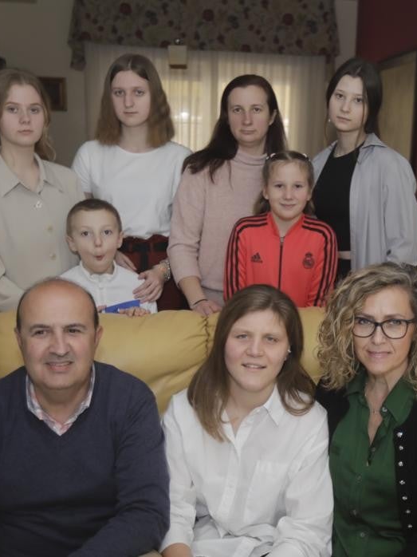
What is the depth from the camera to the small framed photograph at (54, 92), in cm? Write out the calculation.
Edge pixels: (53, 76), (54, 111)
Physical span parallel to the image plane ≈ 32.4 cm
Span in the image = √((54 - 53)² + (111 - 76)²) = 35 px
Focal length ≈ 660 px
Distance = focal length × physical span / span in the image = 660 × 32.4 / 35 = 611.0 cm
